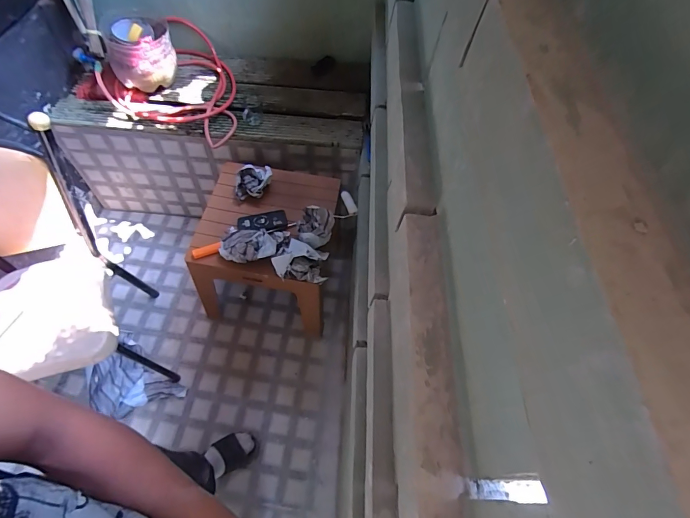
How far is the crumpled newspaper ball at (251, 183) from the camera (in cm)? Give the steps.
Edges: (235, 182), (270, 182)
Actual size ≈ 12.5 cm
Size in pixels = 270 − 235 = 35 px
Focal length ≈ 370 px
Depth = focal length × actual size ÷ size in pixels = 370 × 12.5 ÷ 35 = 132.1 cm
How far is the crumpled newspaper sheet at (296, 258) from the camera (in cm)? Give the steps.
Edges: (274, 269), (326, 278)
Actual size ≈ 16.4 cm
Size in pixels = √((326 − 274)² + (278 − 269)²) = 53 px
Depth = focal length × actual size ÷ size in pixels = 370 × 16.4 ÷ 53 = 114.5 cm
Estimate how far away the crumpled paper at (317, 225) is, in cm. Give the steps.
Edges: (314, 206), (314, 249)
Actual size ≈ 13.9 cm
Size in pixels = 249 − 206 = 43 px
Depth = focal length × actual size ÷ size in pixels = 370 × 13.9 ÷ 43 = 119.6 cm
